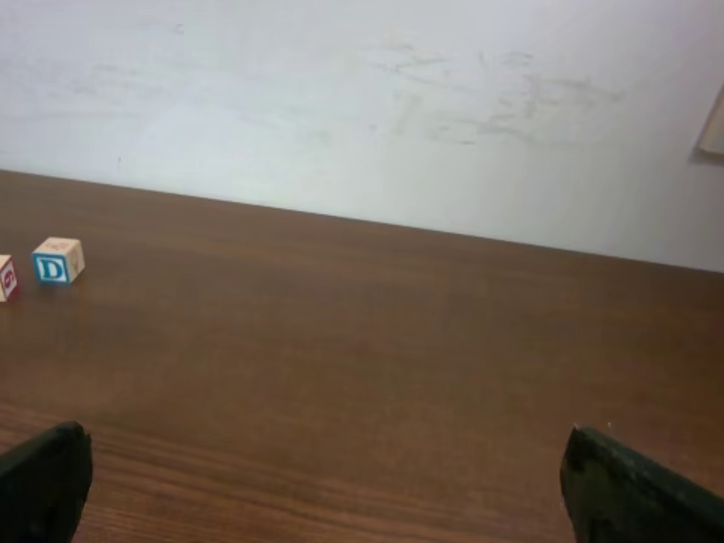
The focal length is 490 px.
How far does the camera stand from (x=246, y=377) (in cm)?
35.0

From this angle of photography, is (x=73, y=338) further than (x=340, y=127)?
No

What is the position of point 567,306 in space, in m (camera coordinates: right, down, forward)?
(0.206, 0.036, 0.508)

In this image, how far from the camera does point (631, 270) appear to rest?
23.72 inches

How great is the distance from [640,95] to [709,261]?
9.31 inches

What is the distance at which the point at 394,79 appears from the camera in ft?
1.80

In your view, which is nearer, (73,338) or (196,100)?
(73,338)

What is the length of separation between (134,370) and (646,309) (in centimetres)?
49.2

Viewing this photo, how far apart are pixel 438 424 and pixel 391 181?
346 millimetres

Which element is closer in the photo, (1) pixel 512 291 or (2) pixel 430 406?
(2) pixel 430 406

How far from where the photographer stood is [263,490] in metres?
0.27

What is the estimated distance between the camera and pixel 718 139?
544 millimetres

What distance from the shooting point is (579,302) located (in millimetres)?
517

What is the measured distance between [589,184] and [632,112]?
8.8 centimetres

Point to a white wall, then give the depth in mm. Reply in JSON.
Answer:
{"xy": [329, 91], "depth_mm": 560}

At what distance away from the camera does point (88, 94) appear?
1.895 feet

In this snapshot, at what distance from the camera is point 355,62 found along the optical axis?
1.781ft

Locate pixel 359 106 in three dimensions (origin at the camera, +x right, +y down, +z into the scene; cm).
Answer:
(-0.3, -19.1, 56.7)
